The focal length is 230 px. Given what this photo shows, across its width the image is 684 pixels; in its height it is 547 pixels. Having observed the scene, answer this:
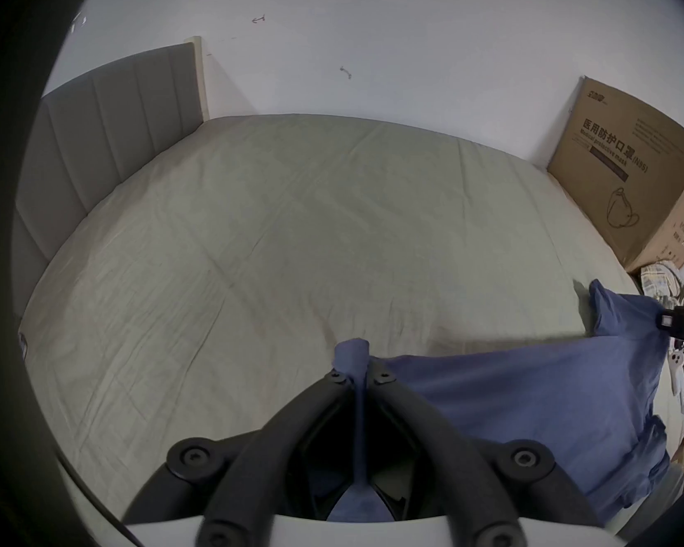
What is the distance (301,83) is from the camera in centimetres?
65.0

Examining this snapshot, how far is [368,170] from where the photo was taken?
1.429 ft

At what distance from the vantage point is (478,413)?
0.567 feet

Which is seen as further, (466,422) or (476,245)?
(476,245)

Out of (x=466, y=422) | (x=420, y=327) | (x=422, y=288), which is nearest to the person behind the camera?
(x=466, y=422)

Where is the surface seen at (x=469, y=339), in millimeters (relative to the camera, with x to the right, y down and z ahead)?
(138, 75, 224)

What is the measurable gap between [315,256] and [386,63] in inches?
29.66

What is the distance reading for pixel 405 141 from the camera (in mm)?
579

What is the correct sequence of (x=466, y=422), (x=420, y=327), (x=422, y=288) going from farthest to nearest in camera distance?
(x=422, y=288)
(x=420, y=327)
(x=466, y=422)

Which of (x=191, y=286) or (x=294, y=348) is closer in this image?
(x=294, y=348)

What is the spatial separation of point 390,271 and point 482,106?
0.821 m

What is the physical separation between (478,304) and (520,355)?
0.083 metres

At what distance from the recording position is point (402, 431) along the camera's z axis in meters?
0.063

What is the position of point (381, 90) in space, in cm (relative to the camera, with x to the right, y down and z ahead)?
(12.5, -63.8, 64.2)

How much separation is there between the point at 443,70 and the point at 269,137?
2.061ft

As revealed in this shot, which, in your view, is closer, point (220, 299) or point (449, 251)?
point (220, 299)

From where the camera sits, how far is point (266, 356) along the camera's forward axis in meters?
0.207

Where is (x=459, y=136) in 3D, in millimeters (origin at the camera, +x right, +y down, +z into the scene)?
(449, -529, 720)

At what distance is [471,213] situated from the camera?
371 millimetres

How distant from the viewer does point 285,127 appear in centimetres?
60.5

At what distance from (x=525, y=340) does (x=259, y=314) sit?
0.313 metres

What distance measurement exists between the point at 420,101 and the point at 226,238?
0.790 m

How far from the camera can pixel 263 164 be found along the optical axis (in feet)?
1.436
